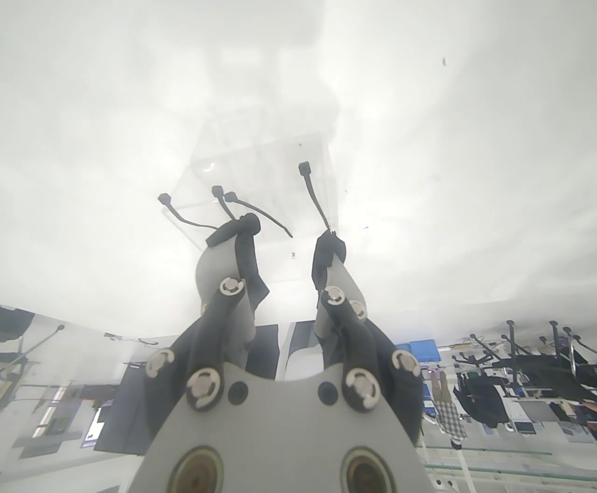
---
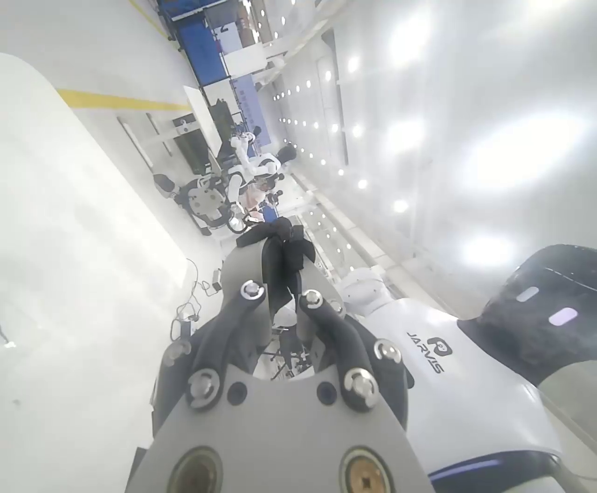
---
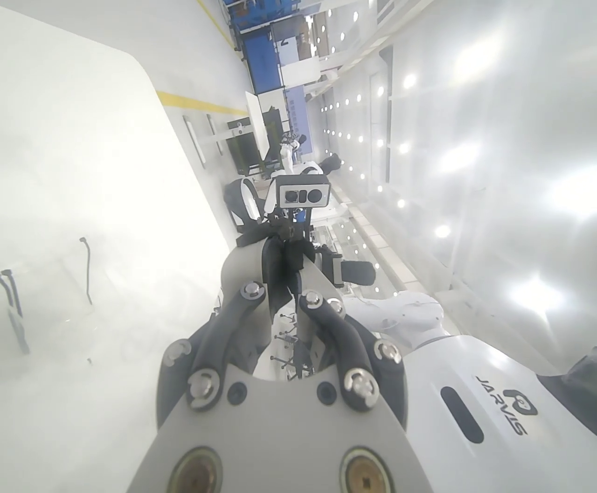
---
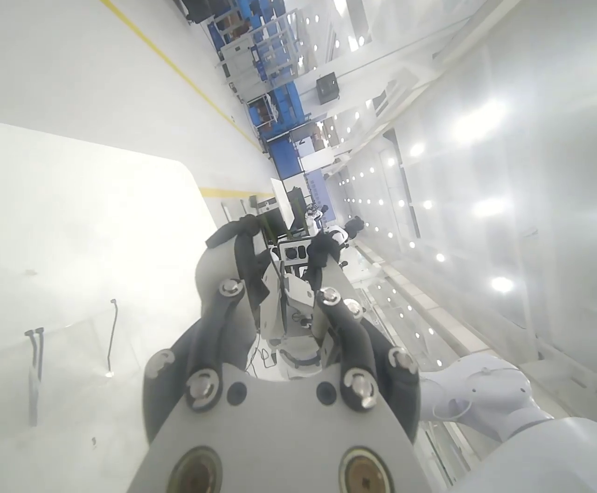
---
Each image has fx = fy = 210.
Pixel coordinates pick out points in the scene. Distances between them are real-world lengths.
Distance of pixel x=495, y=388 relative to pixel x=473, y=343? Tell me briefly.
About 19.2 ft.

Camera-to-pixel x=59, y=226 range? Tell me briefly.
Looks like 0.9 ft.

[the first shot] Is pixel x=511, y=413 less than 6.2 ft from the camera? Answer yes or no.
no

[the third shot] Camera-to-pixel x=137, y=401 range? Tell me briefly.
Somewhere near 1.0 ft.

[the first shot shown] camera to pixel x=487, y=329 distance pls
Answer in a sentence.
It's about 8.7 ft away.

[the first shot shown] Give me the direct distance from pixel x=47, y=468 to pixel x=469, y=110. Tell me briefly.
Roughly 20.7 ft.

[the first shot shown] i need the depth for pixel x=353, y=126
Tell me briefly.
0.4 ft.

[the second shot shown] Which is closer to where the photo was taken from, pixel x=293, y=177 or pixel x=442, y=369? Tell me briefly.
Pixel x=442, y=369, by the look of it.

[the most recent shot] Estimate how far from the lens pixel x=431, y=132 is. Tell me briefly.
Maybe 15.2 ft.

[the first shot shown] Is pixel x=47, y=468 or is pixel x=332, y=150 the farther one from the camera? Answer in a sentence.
I'd go with pixel x=47, y=468.

